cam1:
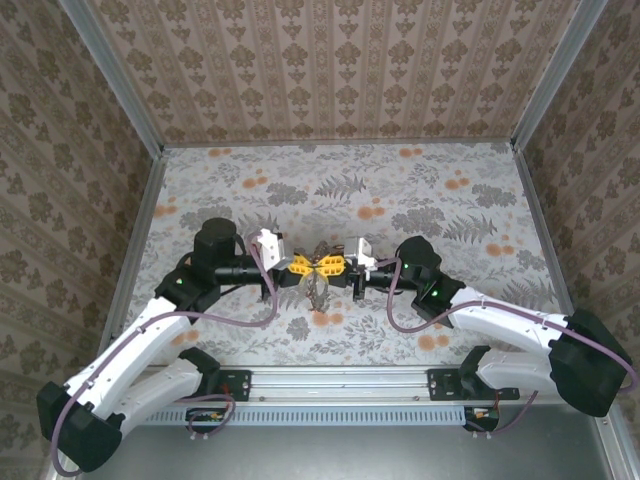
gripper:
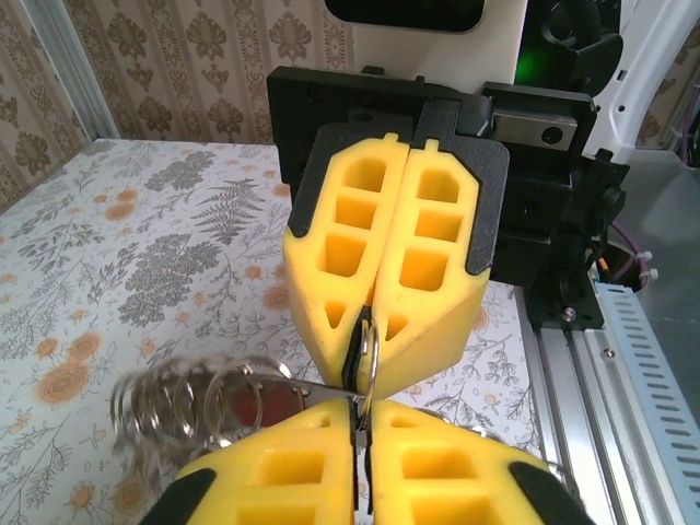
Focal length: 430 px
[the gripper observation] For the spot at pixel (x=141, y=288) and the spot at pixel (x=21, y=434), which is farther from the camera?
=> The spot at pixel (x=141, y=288)
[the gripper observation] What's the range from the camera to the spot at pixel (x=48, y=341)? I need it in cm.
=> 43.5 cm
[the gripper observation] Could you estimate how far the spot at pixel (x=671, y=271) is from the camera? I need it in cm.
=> 48.2 cm
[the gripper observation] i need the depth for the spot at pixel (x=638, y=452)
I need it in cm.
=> 33.6 cm
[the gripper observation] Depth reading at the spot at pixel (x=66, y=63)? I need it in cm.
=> 72.6 cm
